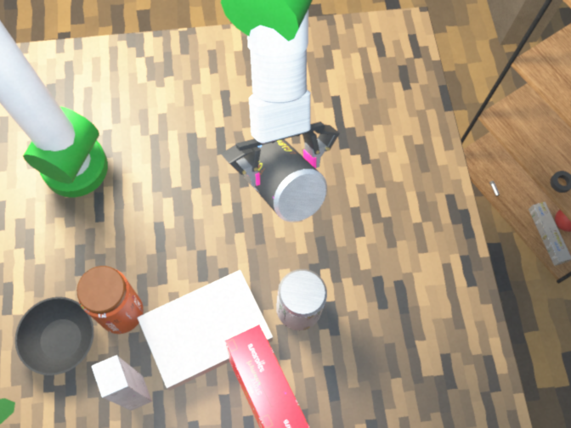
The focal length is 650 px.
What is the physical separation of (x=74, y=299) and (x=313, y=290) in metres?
0.41

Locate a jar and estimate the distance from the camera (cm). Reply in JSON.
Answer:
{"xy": [110, 299], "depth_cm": 92.2}

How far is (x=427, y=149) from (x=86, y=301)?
0.66 m

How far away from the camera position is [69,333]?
41.27 inches

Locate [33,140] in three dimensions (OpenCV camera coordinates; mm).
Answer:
(-391, -114, 1001)

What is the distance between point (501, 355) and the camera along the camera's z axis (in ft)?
3.50

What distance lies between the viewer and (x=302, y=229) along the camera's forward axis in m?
1.13

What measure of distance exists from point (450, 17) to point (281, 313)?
5.676 feet

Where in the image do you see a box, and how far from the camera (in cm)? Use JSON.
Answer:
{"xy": [200, 329], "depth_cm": 102.6}

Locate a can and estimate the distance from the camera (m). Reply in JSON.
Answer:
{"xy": [301, 299], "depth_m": 0.976}

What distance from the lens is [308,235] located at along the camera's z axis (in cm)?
113.0

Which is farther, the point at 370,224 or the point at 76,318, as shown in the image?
the point at 370,224

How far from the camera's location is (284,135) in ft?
2.58

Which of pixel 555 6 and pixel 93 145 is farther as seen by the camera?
pixel 555 6

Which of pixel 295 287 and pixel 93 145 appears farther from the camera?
pixel 93 145

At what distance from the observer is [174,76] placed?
1237 mm

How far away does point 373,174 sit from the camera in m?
1.18

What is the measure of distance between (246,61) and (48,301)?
0.57m

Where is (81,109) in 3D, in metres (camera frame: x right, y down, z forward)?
(-0.379, -0.194, 1.203)

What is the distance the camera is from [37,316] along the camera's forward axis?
1040 millimetres
